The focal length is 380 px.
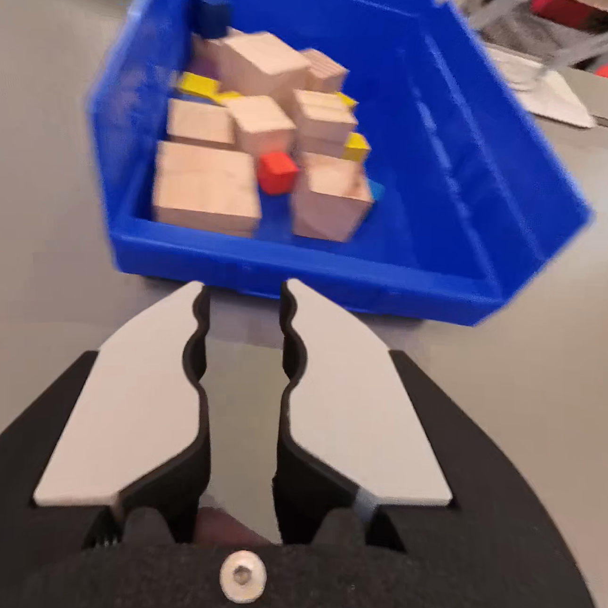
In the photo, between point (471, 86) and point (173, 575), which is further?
point (471, 86)

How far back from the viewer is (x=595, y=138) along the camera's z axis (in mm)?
525

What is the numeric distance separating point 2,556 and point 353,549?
0.050 m

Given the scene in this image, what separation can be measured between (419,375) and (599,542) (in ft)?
0.655

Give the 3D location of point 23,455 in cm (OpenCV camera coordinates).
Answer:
(-5.1, 2.7, 6.1)

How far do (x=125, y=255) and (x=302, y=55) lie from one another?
0.266 m

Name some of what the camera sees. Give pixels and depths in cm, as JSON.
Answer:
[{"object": "blue box", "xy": [291, 267], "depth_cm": 18.4}, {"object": "cubes", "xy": [252, 135], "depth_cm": 25.1}]

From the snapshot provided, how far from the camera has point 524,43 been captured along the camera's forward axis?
10.263 ft

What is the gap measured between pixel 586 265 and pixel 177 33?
1.209ft

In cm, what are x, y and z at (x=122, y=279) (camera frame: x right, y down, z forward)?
(-10.5, -1.4, 20.4)

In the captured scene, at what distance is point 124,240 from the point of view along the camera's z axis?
0.160m

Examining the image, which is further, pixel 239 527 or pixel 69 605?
pixel 239 527

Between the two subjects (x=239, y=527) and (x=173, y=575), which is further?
(x=239, y=527)

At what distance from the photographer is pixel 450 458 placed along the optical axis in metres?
0.072

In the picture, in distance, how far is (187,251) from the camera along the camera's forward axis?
0.557ft

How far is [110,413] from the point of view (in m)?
0.071

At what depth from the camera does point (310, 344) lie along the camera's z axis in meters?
0.097

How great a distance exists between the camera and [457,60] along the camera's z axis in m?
0.294
